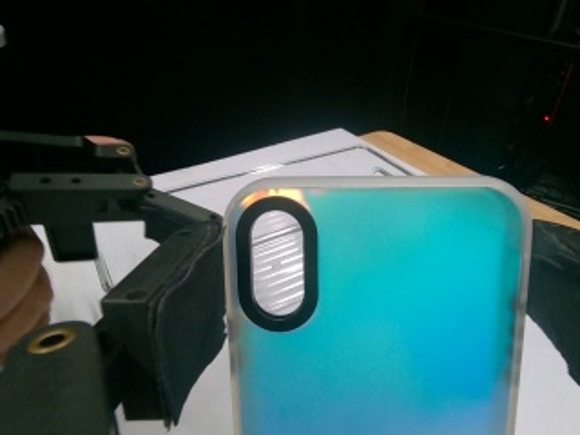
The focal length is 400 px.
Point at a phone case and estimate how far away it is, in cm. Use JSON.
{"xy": [377, 261], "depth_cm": 7.9}
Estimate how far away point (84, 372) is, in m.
0.050
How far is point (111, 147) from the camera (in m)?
0.179
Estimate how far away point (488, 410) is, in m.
0.082
